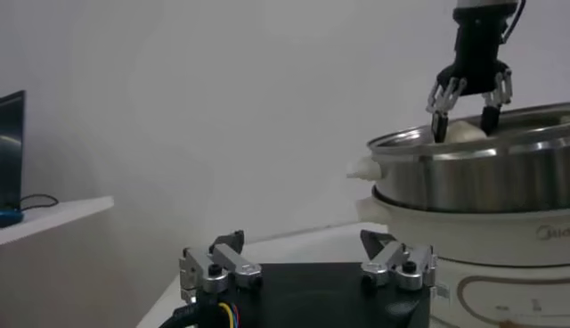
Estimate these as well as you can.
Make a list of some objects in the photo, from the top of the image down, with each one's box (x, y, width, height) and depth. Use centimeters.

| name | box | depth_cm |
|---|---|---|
| black monitor | [0, 91, 26, 119] | 59.8 |
| stainless steel steamer pot | [369, 102, 201, 111] | 25.0 |
| white electric cooker | [349, 103, 221, 225] | 26.5 |
| white wall shelf | [0, 197, 114, 48] | 39.5 |

